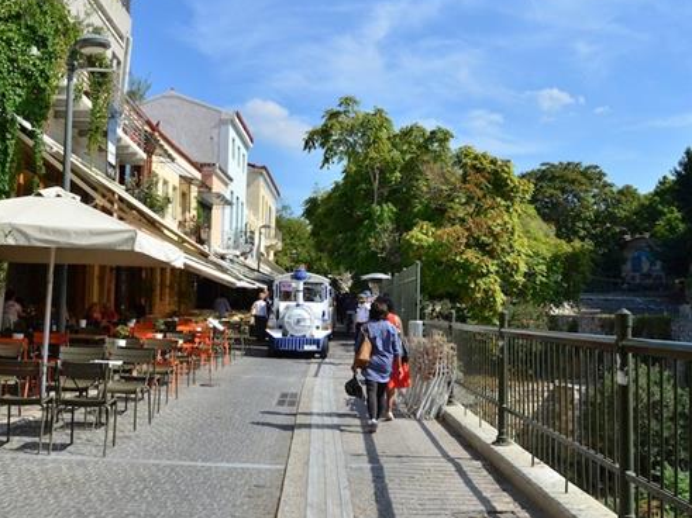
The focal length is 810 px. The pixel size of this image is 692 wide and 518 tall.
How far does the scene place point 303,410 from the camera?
11.5 meters

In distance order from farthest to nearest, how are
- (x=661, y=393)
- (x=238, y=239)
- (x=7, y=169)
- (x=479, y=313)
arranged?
(x=238, y=239) > (x=479, y=313) > (x=7, y=169) > (x=661, y=393)

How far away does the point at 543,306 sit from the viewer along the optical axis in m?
36.6

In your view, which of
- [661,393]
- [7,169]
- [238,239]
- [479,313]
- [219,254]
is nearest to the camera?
[661,393]

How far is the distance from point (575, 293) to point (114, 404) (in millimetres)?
42286

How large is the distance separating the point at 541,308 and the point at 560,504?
102 feet

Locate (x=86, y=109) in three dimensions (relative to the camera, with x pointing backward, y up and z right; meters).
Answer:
(-19.21, 3.57, -6.17)

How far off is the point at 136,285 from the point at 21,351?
18.2 m

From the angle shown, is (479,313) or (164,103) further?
(164,103)

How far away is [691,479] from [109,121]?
19052 millimetres

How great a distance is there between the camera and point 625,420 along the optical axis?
4883 mm

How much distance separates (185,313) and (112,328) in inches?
424

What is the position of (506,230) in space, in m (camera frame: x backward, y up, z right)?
(-25.85, 0.91, 5.07)

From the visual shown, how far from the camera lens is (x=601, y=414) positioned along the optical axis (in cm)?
549

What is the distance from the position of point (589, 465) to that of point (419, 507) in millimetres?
1329

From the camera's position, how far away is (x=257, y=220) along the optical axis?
58327 mm

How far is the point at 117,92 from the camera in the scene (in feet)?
72.9

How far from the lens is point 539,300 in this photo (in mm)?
32781

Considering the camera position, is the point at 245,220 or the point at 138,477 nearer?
the point at 138,477

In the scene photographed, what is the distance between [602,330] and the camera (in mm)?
39929

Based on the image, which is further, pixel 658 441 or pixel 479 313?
pixel 479 313

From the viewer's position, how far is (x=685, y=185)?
69860 millimetres

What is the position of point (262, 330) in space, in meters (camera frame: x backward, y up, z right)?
(-27.98, -2.45, -2.87)
